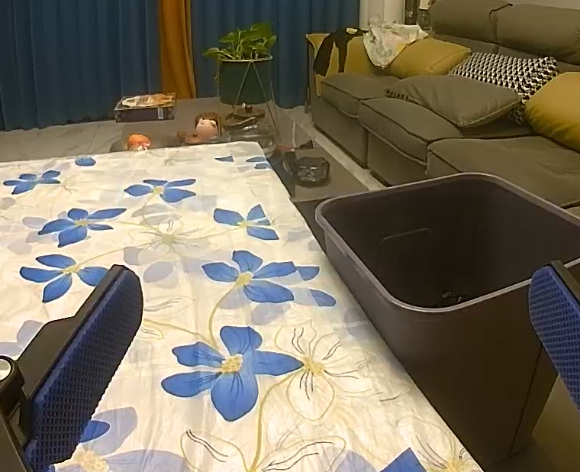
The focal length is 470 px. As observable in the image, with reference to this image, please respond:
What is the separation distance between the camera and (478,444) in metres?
0.413

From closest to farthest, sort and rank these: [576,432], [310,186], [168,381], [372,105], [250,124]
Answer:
[168,381], [576,432], [250,124], [310,186], [372,105]

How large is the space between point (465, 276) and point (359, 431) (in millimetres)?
331

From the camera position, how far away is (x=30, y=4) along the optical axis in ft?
8.762

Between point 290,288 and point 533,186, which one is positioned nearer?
point 290,288

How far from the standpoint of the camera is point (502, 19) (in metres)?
2.115

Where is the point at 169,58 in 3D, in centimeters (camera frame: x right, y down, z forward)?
(-89.1, -123.7, 314.0)

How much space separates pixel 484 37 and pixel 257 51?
4.845ft

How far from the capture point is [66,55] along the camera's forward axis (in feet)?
9.616

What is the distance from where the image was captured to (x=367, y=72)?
8.939 feet

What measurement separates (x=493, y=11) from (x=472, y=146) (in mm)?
1192

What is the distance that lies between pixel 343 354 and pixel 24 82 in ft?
11.246

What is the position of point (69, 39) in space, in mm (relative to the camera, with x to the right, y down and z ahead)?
(-1604, -1308, 2884)

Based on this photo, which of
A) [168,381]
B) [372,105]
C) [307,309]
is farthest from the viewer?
[372,105]

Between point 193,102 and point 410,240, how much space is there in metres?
1.757

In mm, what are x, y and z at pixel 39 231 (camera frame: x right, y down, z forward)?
(-311, 7, 529)

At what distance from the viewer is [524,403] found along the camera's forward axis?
407mm

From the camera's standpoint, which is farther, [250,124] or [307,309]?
[250,124]

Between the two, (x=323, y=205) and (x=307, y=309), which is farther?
(x=323, y=205)

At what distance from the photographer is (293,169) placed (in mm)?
1306

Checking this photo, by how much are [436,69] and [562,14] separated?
0.731 metres

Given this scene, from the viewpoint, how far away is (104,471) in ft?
0.852

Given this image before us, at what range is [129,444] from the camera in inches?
11.14
